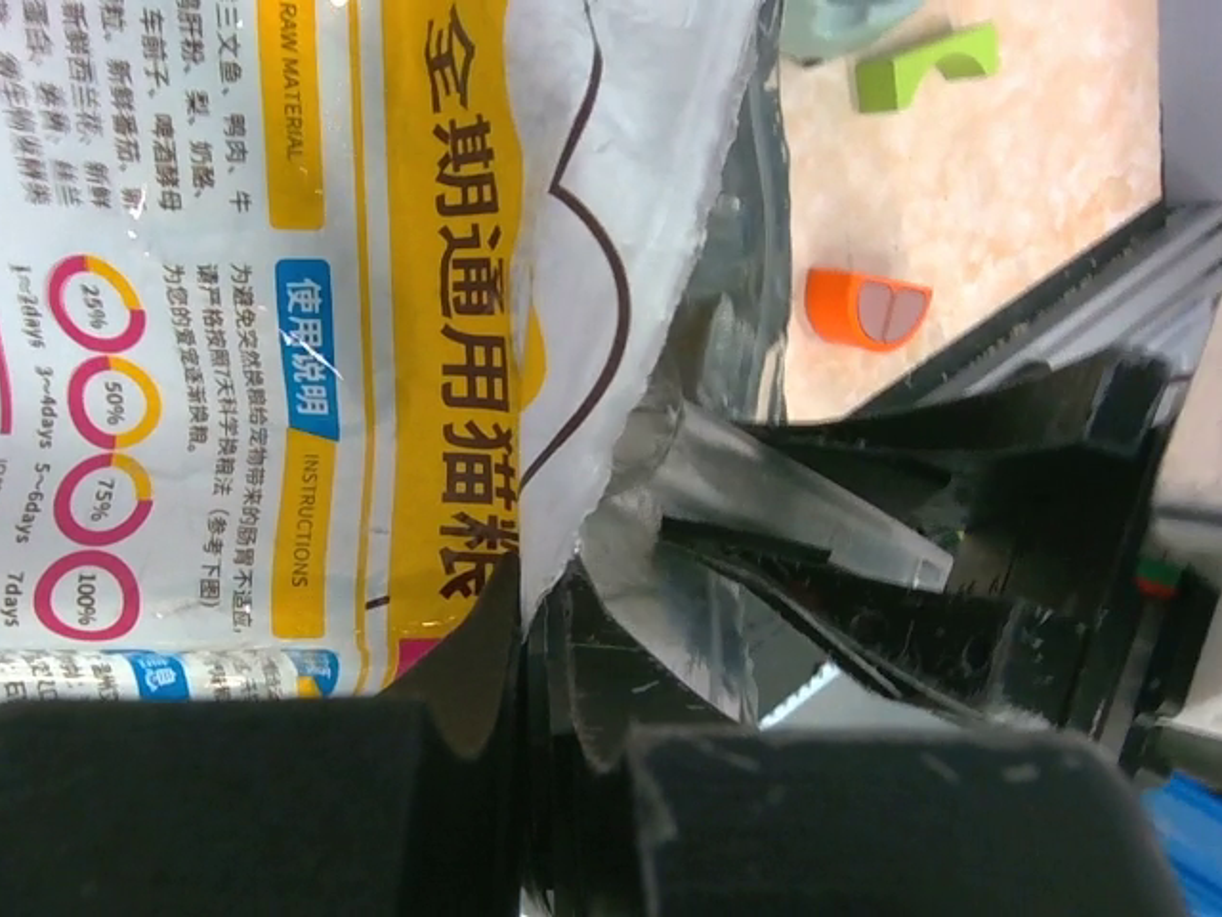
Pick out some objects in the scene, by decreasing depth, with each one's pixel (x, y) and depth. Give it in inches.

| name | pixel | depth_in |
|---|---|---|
| orange toy block | [848, 308] | 16.8 |
| green toy block | [890, 83] | 16.1 |

